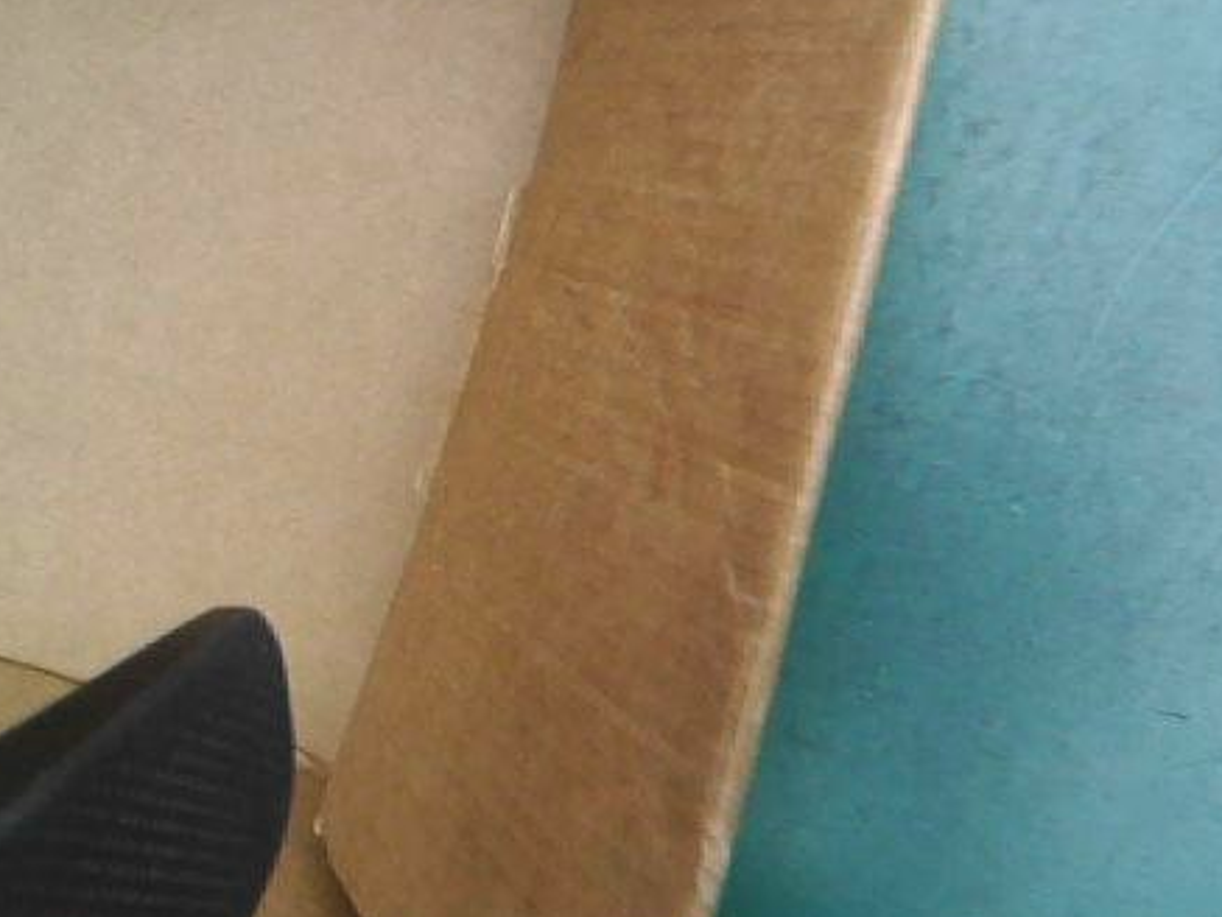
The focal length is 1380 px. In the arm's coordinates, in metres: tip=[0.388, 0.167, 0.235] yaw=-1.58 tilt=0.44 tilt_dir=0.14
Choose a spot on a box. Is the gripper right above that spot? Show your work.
Box: pixel (409, 124)
Going straight down, the gripper lands at: (859, 568)
Offset right in the picture ≈ -0.091 m
Offset up in the picture ≈ 0.086 m
Picture right, in the arm's axes = (cos(yaw), sin(yaw)) = (cos(-1.58), sin(-1.58)) = (-0.009, -1.000)
Picture up, in the arm's axes = (-sin(yaw), cos(yaw)) = (1.000, -0.009)
Move = offset right × picture right + offset up × picture up = -0.091 × (-0.009, -1.000) + 0.086 × (1.000, -0.009) = (0.087, 0.090) m
Target = tip + move = (0.388, 0.167) + (0.087, 0.090) = (0.475, 0.257) m
Distance to move = √(0.087² + 0.090²) = 0.125 m
Lined up (within 0.02 m)? 0.125 ≥ 0.02, so no
